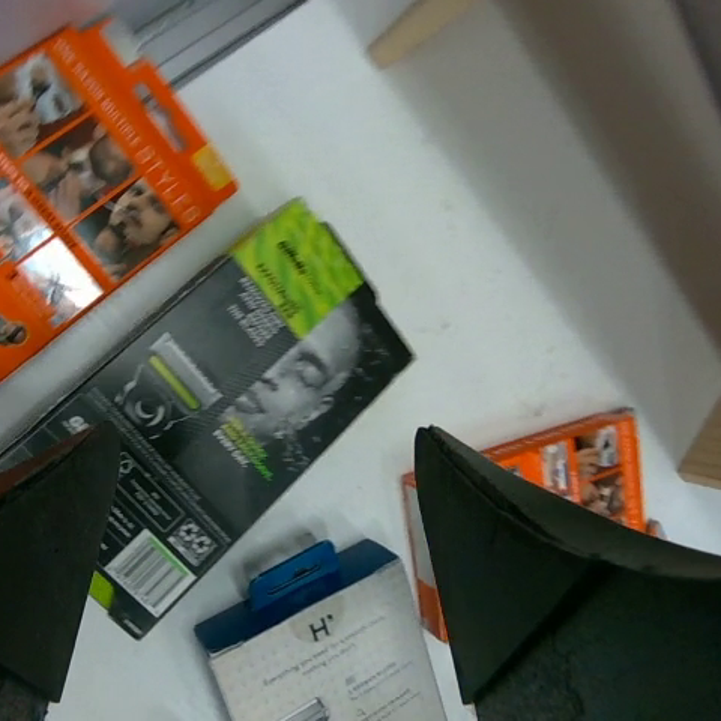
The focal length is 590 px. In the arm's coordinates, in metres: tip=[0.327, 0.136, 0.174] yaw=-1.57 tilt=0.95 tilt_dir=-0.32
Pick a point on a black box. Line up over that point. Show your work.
Black box: at (217, 406)
Where the gripper would land: (177, 407)
Error right in the image ≈ 0.017 m
Error up in the image ≈ 0.000 m
Image right, in the arm's axes = (cos(yaw), sin(yaw)) = (cos(-1.57), sin(-1.57)) = (0.001, -1.000)
Image up, in the arm's axes = (-sin(yaw), cos(yaw)) = (1.000, 0.001)
Move = error right · image right + error up · image up = 0.017 · (0.001, -1.000) + 0.000 · (1.000, 0.001) = (0.000, -0.017) m
New position = tip + move = (0.327, 0.136) + (0.000, -0.017) = (0.327, 0.119) m
Length of the move = √(0.000² + (-0.017)²) = 0.017 m
Lined up before the move (within 0.02 m)? 0.017 < 0.02, so yes
